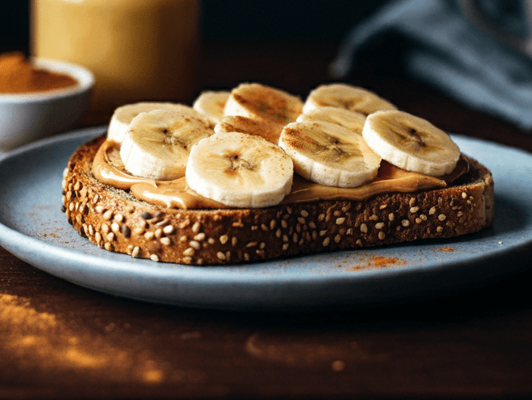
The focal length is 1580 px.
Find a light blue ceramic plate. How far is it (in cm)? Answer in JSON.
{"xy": [281, 281], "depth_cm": 46.3}
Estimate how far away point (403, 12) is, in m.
0.810
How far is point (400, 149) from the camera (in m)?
0.522
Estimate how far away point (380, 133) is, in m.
0.525
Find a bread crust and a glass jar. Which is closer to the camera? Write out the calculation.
Bread crust: pixel (266, 225), depth ≈ 49.7 cm
Glass jar: pixel (117, 1), depth ≈ 68.3 cm
Depths: 49.7 < 68.3
Answer: bread crust
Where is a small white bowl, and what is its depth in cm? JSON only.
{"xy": [14, 110], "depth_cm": 62.5}
